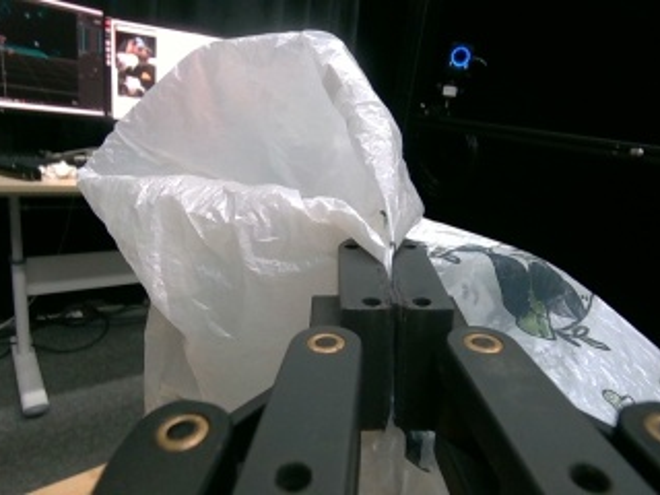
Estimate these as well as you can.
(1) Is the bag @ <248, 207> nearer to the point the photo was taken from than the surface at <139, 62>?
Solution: Yes.
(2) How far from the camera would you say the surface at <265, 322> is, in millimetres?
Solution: About 130 millimetres.
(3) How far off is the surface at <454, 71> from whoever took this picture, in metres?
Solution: About 1.37 metres.
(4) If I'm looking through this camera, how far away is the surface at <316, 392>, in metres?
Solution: About 0.06 metres.
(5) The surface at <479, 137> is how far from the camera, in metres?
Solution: About 1.33 metres.
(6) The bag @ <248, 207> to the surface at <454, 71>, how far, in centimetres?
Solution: About 141 centimetres.
